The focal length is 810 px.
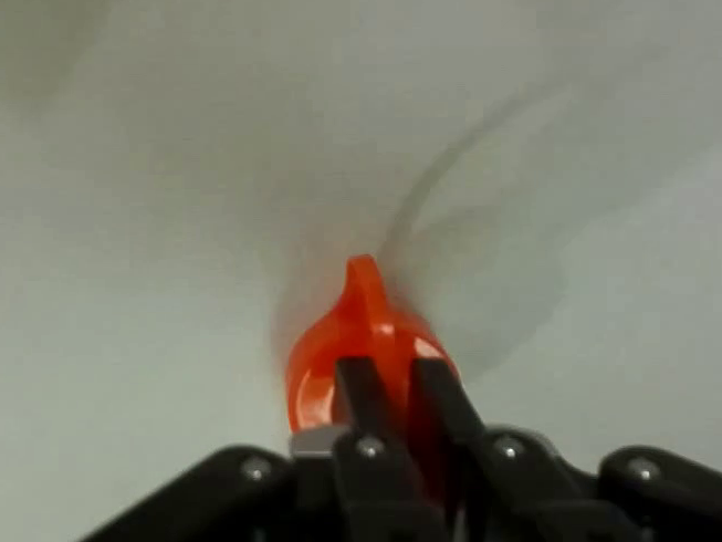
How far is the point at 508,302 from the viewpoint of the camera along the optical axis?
0.217m

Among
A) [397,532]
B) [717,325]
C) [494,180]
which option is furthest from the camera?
[717,325]

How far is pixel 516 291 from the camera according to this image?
0.709 ft

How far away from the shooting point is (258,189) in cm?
19.5

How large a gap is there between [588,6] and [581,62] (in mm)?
12

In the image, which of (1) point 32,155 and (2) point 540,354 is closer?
(1) point 32,155

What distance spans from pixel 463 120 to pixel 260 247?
5.7cm

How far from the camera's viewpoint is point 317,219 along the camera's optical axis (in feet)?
0.658

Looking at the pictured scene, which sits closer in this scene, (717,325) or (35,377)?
(35,377)

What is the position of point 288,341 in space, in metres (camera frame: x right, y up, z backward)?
(-0.019, -0.018, -0.209)

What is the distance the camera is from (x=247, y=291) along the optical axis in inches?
8.00

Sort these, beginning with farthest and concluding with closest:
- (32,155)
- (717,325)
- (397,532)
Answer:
1. (717,325)
2. (32,155)
3. (397,532)

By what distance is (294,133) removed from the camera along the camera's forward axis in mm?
193

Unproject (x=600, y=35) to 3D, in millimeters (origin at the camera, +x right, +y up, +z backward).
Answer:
(54, 53, -199)

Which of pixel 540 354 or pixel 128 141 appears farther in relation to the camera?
pixel 540 354

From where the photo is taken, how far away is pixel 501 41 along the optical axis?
195mm

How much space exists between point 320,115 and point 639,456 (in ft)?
0.343

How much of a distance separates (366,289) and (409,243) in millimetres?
17

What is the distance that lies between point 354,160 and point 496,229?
1.59 inches

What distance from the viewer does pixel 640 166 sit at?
0.693 feet

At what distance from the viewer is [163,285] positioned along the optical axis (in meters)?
0.198

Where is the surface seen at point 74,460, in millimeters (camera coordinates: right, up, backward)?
(-77, -51, -209)

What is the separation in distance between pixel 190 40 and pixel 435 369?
0.091 metres
